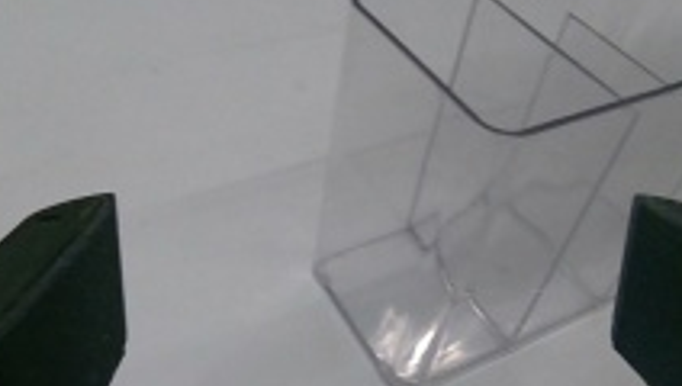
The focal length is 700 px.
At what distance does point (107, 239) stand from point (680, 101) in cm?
13.5

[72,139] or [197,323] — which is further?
[72,139]

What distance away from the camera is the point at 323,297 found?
23.3cm

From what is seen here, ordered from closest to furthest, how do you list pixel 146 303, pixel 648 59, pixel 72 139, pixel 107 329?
1. pixel 107 329
2. pixel 146 303
3. pixel 648 59
4. pixel 72 139

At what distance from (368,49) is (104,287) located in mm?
99

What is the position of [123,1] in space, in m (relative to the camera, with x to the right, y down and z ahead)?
(-0.107, -0.093, 0.344)

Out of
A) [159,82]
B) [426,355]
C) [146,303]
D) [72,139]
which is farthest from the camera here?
[159,82]

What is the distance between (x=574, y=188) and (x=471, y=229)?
29 millimetres

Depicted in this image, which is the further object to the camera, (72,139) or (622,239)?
(72,139)

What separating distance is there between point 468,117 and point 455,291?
1.98 inches

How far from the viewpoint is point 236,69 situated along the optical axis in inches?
12.42

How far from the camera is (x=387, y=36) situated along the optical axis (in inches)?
6.32

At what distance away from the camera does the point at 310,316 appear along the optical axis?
22.6cm

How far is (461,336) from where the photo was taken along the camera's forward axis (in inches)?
7.78

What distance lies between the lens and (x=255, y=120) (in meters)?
0.292

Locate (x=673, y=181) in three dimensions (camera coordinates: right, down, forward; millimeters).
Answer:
(93, -3, 197)

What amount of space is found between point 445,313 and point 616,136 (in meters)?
0.061

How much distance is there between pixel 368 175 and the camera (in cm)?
18.9

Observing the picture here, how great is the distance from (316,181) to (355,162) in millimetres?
79

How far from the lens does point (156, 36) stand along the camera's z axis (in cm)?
32.5

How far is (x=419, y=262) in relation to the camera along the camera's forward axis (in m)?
0.180

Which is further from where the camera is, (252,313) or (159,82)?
(159,82)

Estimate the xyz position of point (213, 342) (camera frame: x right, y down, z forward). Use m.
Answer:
(-0.040, 0.047, 0.214)
